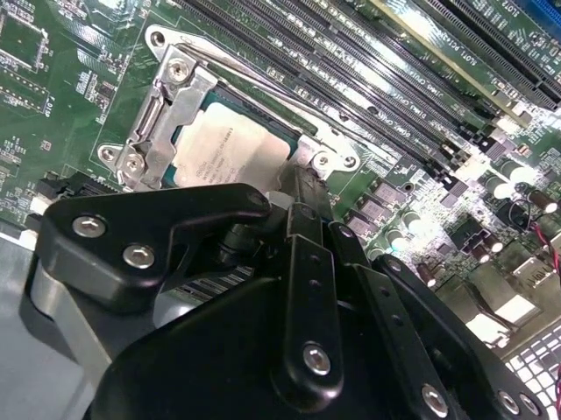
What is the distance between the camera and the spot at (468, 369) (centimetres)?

8.6 cm

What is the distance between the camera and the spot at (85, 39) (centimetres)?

13.6 cm

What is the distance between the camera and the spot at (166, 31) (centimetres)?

13.3 cm

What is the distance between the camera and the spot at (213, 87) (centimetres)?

13.9 cm

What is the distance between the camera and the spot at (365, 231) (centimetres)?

17.1 cm

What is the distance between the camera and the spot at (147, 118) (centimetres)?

14.5 cm

